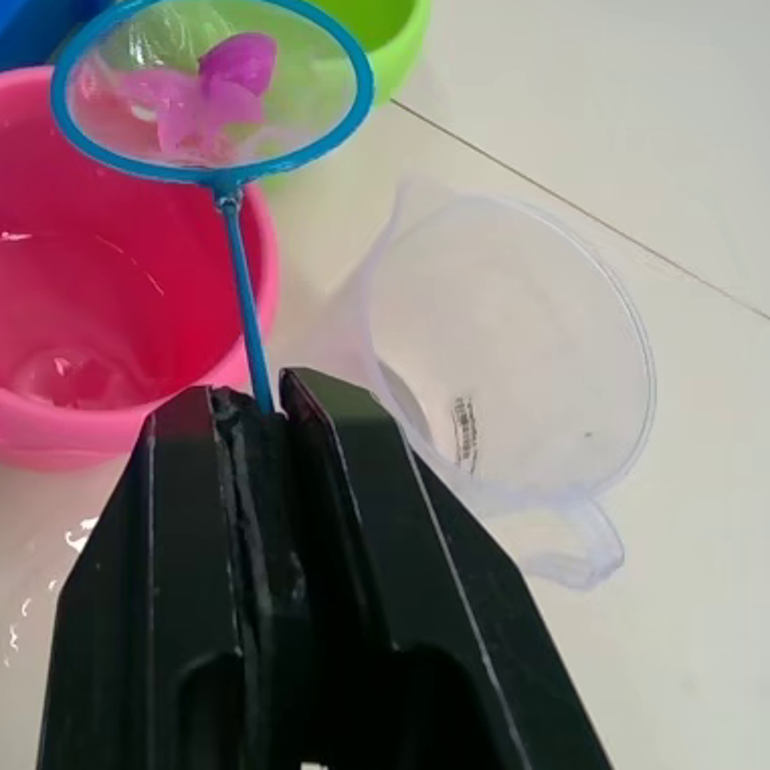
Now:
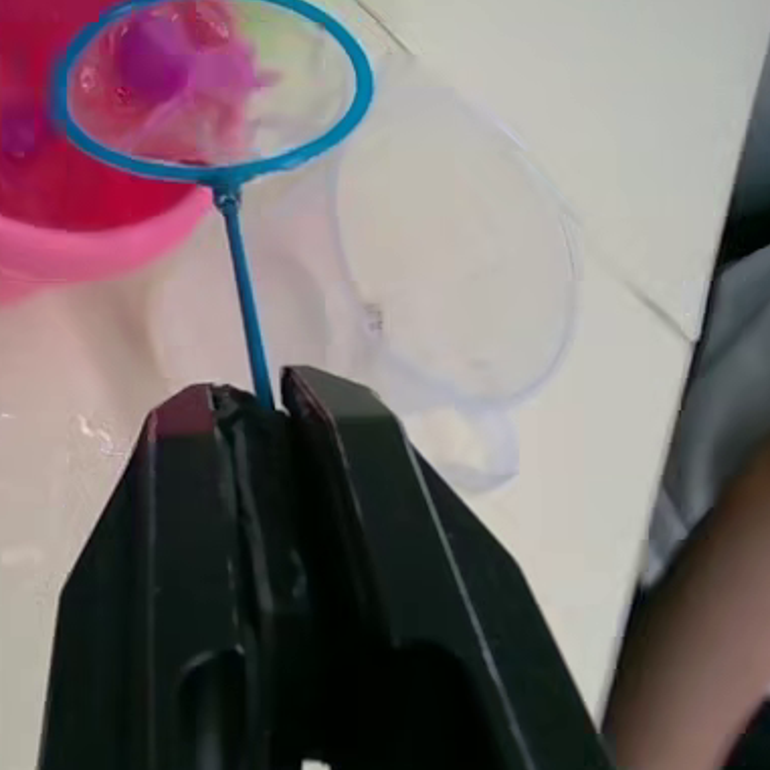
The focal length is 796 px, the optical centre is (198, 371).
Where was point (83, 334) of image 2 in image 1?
hidden
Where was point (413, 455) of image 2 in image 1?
on the gripper
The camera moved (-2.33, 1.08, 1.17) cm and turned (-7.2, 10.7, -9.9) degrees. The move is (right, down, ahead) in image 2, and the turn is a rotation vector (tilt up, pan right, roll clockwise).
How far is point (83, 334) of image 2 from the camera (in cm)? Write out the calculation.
Match in image 1: hidden, so can't triangulate
Estimated depth ≈ 30.1 cm
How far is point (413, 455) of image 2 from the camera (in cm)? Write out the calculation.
Match in image 1: it moves with the camera, so can't triangulate
Estimated depth ≈ 7.0 cm
